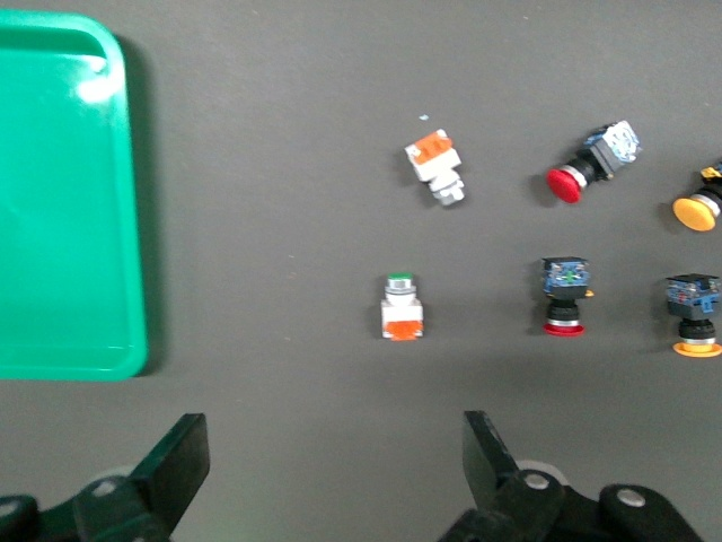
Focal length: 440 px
**Question:** If the end effector travels 60 centimetres straight along where it's pointed, does it stop short of the white switches near 401,309? True or false?
**Answer:** false

**Question:** Self-check: in my camera frame, up or down to aim at the green tray near 130,281?
**Answer:** up

**Question:** what's the in-plane offset to the white switches near 401,309 from the tool tip's line
A rough figure will do. Write numbers in words.
**Answer:** right four centimetres; up one centimetre

**Question:** What forward advance puts the fingertips level with the green tray near 130,281? A rough figure will do. Write numbers in words.
**Answer:** twenty-five centimetres

**Question:** The gripper must shift which way to line up with the green tray near 130,281, left or right?
**Answer:** left

